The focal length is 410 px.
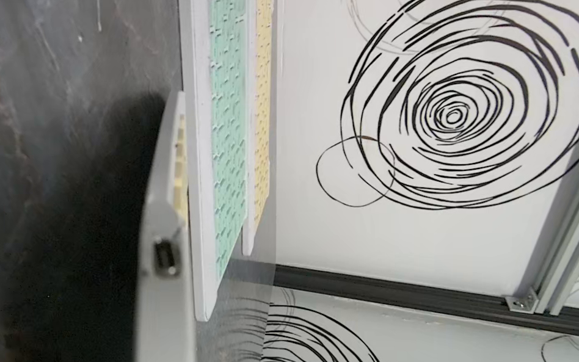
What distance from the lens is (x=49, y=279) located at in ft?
0.302

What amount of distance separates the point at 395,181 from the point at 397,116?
102 mm

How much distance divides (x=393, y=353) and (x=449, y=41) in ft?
1.453

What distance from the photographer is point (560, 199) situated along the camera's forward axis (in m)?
0.712

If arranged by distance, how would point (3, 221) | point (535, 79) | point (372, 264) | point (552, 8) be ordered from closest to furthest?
point (3, 221), point (552, 8), point (535, 79), point (372, 264)

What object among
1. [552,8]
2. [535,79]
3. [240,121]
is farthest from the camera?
[535,79]

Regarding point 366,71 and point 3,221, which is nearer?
point 3,221

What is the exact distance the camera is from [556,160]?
68.3 cm

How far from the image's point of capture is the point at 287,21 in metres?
0.596

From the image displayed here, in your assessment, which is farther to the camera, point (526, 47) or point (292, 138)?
point (292, 138)

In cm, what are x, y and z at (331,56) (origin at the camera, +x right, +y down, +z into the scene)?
(5.0, -16.3, 62.1)

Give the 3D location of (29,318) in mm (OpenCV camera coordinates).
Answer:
(-61, 31, 84)

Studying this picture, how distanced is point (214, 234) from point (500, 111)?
52.2cm

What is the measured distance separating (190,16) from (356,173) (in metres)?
0.552

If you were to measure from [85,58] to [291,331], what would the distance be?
2.277ft

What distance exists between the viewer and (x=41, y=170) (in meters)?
0.086

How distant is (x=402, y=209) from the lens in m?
0.741

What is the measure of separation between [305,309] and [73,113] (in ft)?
2.381

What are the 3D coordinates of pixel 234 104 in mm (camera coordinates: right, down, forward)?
(-40, -50, 287)

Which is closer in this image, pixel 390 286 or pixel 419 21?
pixel 419 21

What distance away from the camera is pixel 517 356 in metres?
0.752

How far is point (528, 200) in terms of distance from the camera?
28.22 inches

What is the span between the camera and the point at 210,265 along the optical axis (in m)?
0.245
